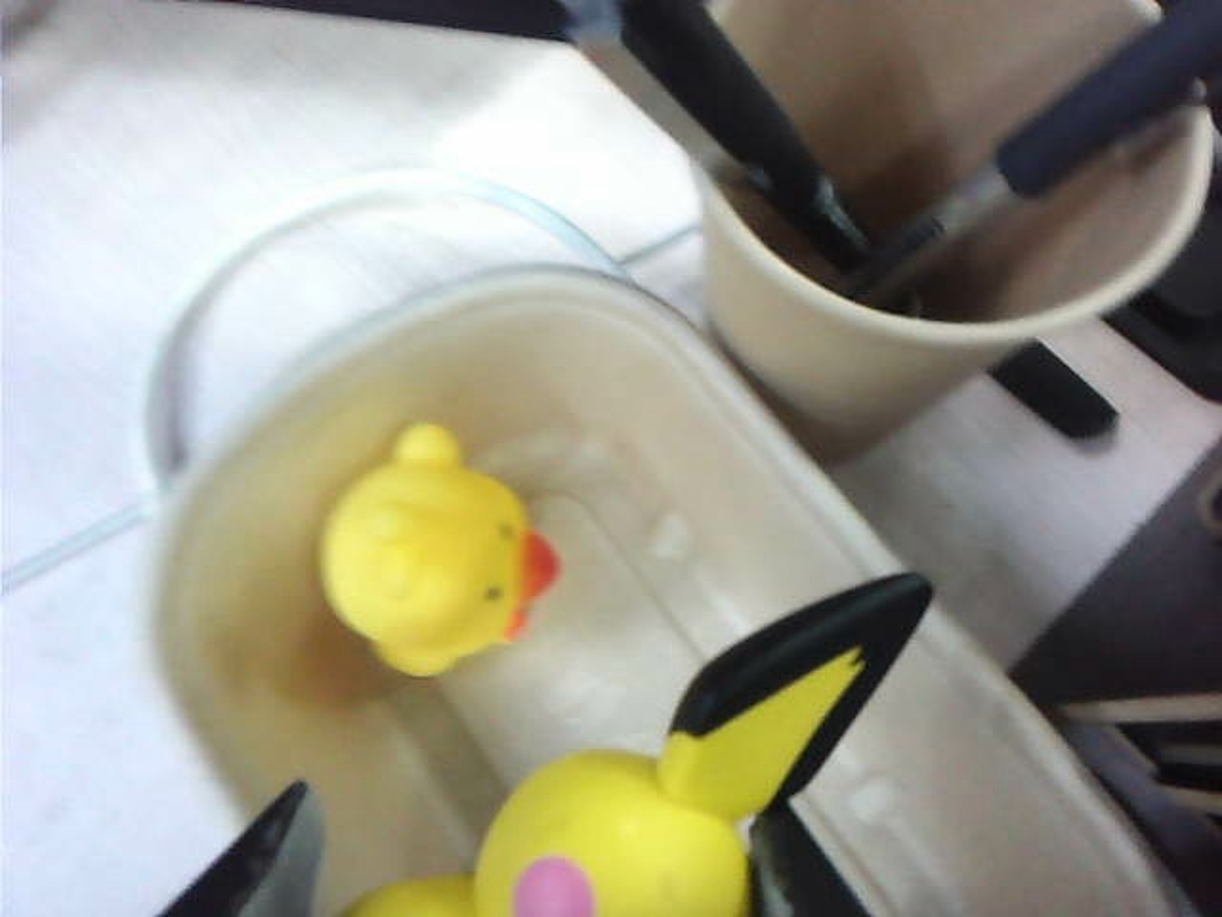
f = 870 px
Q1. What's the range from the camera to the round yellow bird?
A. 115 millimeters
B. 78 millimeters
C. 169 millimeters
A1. B.

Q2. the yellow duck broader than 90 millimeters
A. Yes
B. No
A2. B.

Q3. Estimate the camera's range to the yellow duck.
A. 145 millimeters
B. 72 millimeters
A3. A.

